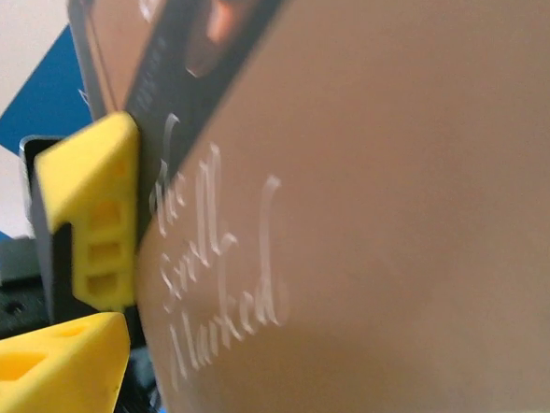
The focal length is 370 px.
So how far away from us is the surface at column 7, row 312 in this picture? approximately 0.134 m
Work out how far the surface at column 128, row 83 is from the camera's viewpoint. approximately 0.111 m
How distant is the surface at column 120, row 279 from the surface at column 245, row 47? approximately 0.091 m
